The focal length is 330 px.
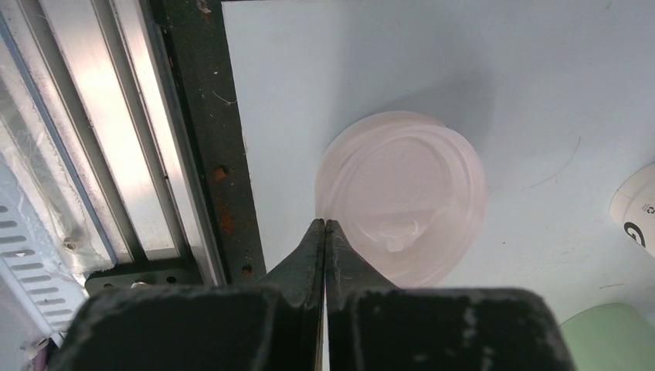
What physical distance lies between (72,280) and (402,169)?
0.22m

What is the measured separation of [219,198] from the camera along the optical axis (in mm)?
224

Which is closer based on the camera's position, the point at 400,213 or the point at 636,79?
the point at 400,213

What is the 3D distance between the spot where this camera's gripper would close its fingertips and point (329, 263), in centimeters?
5.5

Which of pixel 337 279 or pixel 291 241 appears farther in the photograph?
pixel 291 241

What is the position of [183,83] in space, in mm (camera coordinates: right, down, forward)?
(-82, -58, 185)

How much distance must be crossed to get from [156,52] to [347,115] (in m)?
0.10

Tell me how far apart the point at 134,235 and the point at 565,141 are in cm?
29.2

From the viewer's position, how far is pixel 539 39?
0.603 feet

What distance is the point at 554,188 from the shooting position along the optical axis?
0.24 metres

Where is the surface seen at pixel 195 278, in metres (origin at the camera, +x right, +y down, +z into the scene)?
(-0.093, 0.064, 0.230)

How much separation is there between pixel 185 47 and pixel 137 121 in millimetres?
47

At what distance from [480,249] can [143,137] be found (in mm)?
248

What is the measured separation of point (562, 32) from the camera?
0.18 metres

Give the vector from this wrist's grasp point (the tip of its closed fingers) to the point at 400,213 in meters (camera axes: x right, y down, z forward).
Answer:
(0.040, -0.003, 0.029)

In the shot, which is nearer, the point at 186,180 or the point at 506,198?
the point at 186,180

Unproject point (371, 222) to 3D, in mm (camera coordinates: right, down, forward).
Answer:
(22, 19, 175)

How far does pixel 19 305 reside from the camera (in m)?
0.23

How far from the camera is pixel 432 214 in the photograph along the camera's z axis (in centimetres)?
18.4

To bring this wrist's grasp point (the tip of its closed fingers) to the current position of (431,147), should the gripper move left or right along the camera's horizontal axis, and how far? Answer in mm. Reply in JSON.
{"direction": "right", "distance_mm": 54}

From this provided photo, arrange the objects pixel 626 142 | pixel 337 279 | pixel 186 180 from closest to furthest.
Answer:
pixel 337 279 < pixel 186 180 < pixel 626 142

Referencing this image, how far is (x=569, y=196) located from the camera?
0.807ft

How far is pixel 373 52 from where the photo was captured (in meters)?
0.17

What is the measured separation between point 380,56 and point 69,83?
158 millimetres

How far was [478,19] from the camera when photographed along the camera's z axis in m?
0.17

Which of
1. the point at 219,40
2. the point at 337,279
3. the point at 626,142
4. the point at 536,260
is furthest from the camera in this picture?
the point at 536,260

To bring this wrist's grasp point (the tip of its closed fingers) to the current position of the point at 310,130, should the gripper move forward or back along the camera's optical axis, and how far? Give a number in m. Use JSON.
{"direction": "forward", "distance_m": 0.043}
